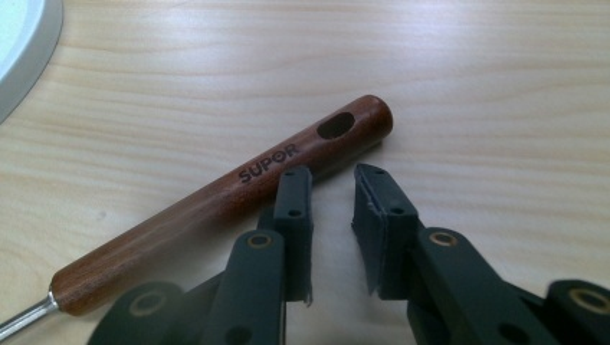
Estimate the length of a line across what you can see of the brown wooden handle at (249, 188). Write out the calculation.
Actual size ≈ 13.0 cm
Edge pixels: (57, 300), (388, 109)
Size in pixels = √((388 - 57)² + (300 - 109)²) = 382 px
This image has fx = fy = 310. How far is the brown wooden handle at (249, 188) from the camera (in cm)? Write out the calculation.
Distance from the camera = focal length · actual size / size in pixels = 310 · 13.0 / 382 = 10.5 cm
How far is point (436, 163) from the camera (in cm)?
11.6
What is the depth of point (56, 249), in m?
0.118
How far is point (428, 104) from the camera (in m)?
0.128
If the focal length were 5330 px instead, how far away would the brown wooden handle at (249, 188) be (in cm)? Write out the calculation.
Distance from the camera = focal length · actual size / size in pixels = 5330 · 13.0 / 382 = 181.4 cm
